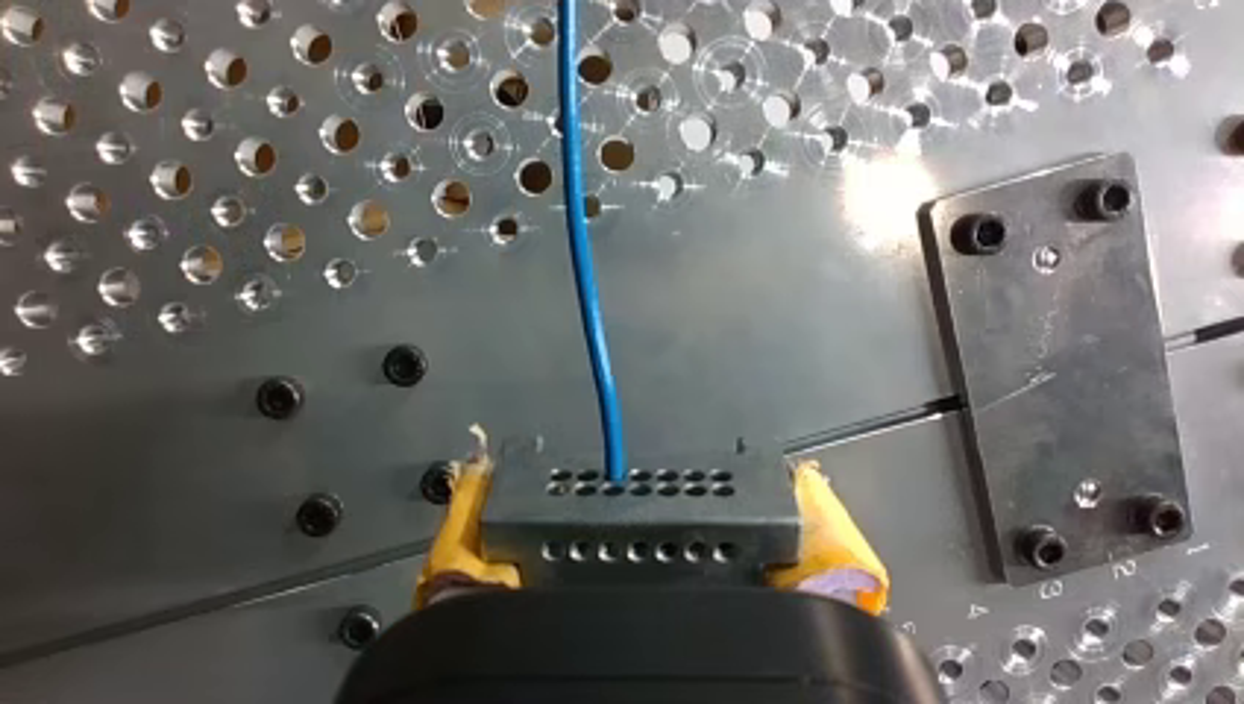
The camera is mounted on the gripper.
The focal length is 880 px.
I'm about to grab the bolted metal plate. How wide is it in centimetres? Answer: 5.1 cm
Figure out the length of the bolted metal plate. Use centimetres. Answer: 10.0 cm
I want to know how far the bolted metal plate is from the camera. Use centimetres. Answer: 21.7 cm
